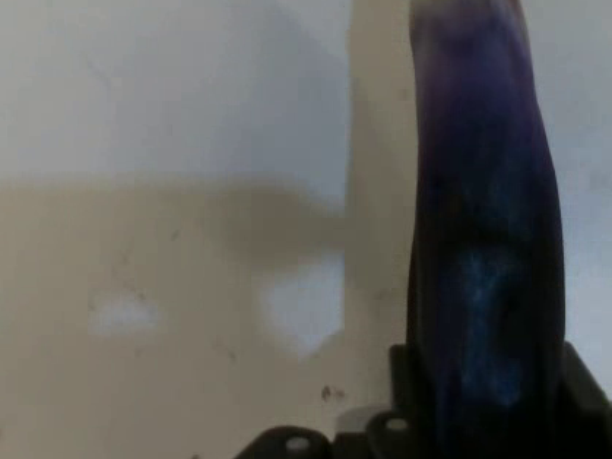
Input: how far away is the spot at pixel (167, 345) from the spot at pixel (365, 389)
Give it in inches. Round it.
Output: My estimate is 2 in.
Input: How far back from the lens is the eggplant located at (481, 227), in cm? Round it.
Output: 15 cm or so.
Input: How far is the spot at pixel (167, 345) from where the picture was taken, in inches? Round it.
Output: Around 9 in.
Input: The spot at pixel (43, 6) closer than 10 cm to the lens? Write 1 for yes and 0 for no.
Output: 0
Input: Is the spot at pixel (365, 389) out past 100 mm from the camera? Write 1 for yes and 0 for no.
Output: 1
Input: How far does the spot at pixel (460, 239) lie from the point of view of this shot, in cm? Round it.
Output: 15 cm, roughly.
